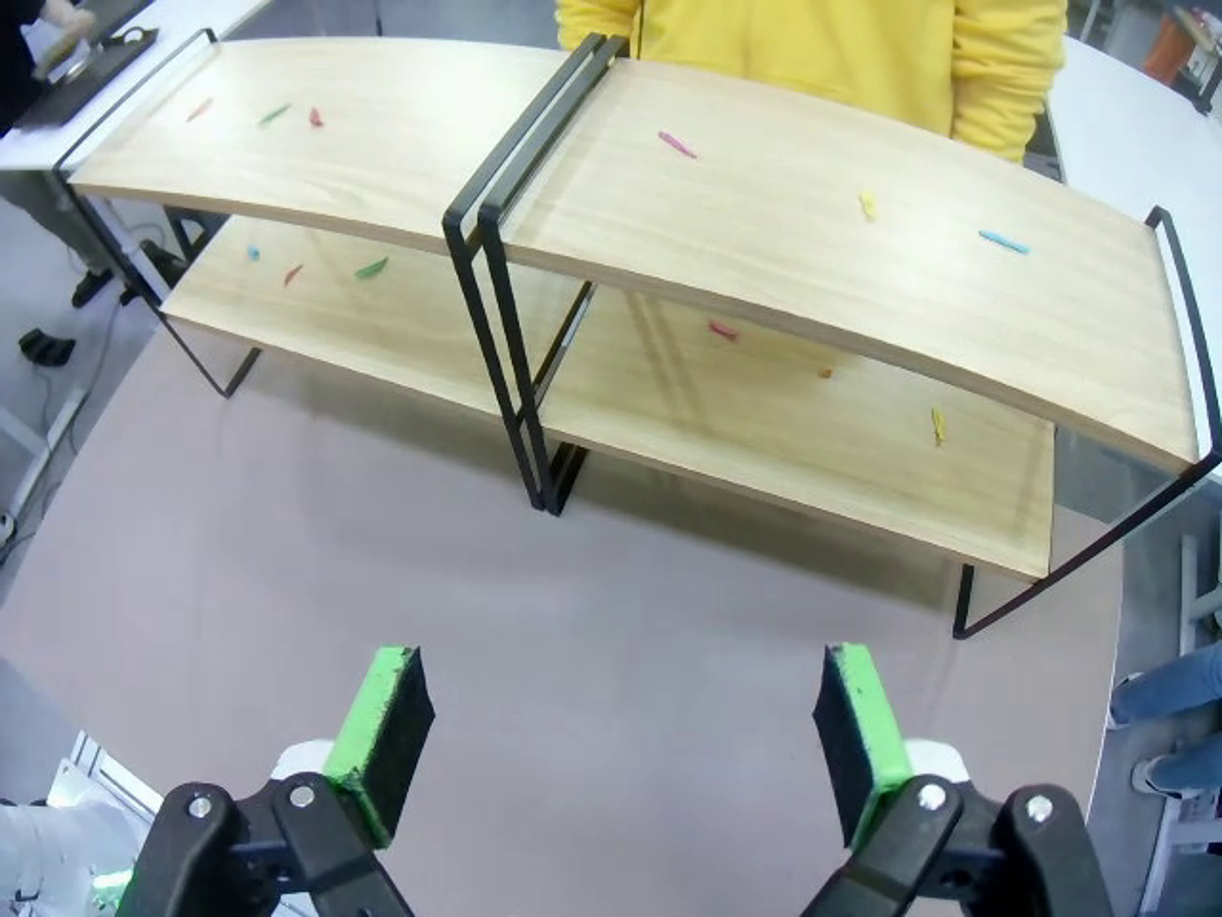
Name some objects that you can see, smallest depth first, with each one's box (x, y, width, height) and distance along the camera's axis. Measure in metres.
1. wooden shelf: [76, 38, 1121, 432]; 0.337 m
2. wooden shelf: [542, 288, 512, 291]; 0.491 m
3. wooden shelf: [164, 218, 416, 198]; 0.543 m

